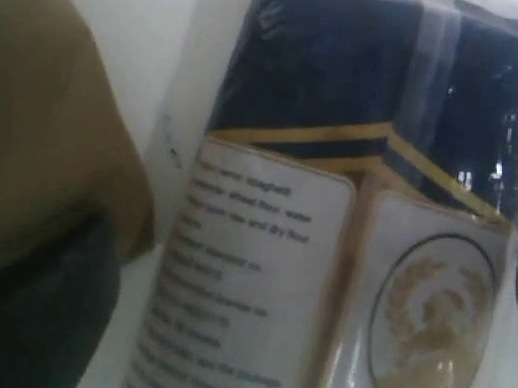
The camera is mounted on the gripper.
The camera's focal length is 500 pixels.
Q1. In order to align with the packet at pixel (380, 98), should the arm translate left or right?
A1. right

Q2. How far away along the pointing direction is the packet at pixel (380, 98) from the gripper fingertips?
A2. 0.010m

